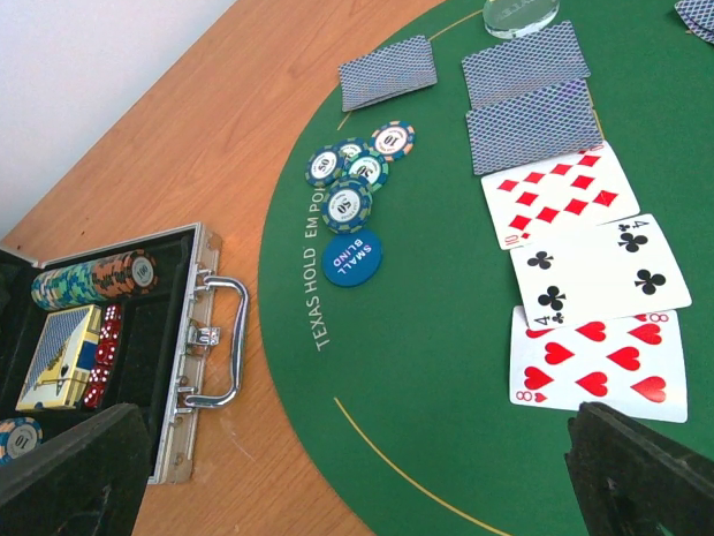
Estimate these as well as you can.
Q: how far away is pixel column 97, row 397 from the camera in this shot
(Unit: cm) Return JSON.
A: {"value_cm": 36.8}
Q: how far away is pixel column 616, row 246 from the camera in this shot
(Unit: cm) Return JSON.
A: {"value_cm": 27.2}
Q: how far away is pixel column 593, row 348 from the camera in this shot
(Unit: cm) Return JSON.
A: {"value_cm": 25.3}
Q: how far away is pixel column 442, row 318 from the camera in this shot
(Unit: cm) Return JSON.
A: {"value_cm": 29.9}
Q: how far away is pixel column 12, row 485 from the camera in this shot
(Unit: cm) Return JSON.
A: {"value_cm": 6.0}
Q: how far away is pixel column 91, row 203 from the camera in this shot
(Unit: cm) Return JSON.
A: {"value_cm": 52.3}
